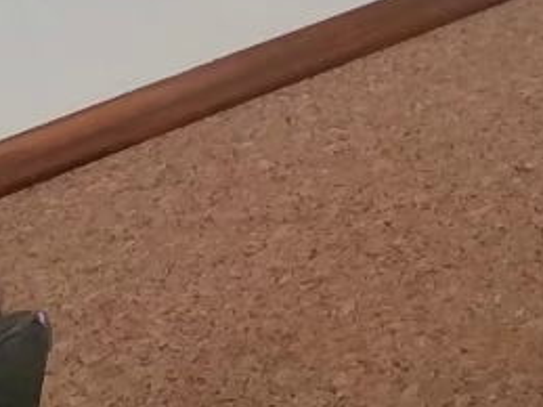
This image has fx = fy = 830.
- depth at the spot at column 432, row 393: 13 cm
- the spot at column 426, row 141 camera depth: 17 cm
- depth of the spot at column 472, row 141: 17 cm
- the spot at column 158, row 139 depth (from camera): 19 cm
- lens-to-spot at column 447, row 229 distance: 15 cm
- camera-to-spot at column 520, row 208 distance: 15 cm
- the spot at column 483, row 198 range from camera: 16 cm
